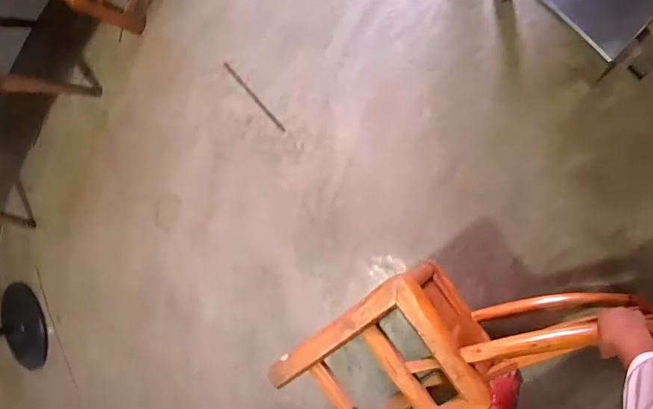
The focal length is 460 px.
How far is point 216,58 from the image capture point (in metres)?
1.321

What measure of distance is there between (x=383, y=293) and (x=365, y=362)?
51.9cm

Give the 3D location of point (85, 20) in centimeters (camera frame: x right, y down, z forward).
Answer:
(-101.0, -78.2, 162.4)

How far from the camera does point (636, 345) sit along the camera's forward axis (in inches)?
19.25

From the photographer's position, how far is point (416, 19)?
111.6 centimetres

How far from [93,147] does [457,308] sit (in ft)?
4.257

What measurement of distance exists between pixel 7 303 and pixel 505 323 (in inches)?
79.70

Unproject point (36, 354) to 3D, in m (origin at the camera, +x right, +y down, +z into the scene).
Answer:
(-1.257, 0.623, 1.613)

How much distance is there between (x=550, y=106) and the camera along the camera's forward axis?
984 mm

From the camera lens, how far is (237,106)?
1.280m

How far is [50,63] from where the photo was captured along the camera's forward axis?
1654 mm

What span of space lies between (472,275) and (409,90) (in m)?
0.485

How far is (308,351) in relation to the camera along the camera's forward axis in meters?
0.783

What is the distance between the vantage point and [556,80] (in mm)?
983

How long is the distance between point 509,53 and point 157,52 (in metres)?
1.095

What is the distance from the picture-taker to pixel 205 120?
1.304m

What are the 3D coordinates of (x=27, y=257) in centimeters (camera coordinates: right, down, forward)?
(-126.9, 20.6, 164.1)

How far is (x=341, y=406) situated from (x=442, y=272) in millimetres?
411
